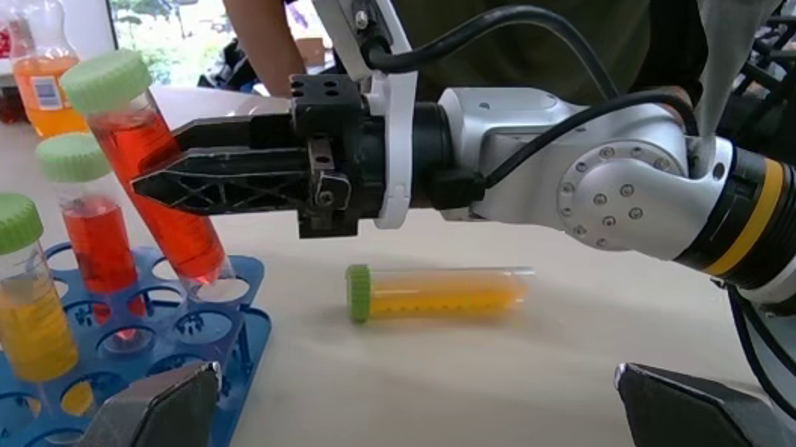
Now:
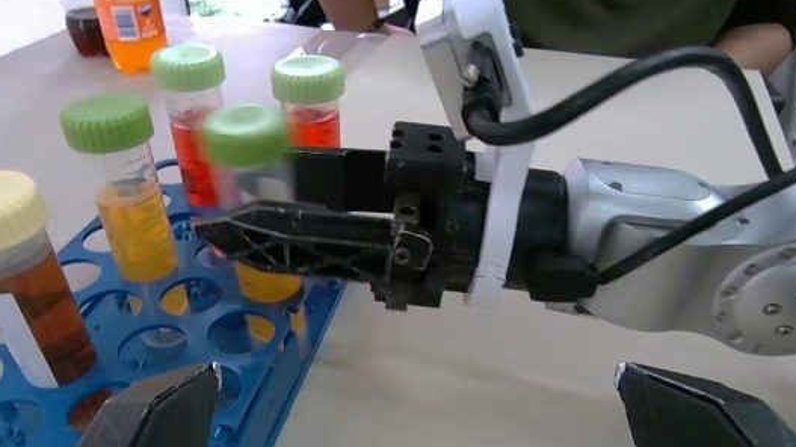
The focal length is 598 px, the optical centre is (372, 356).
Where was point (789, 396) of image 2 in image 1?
hidden
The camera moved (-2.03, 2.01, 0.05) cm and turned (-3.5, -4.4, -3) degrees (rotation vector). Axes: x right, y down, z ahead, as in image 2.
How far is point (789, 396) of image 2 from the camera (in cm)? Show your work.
Match in image 1: hidden, so can't triangulate
Estimated depth ≈ 28.3 cm
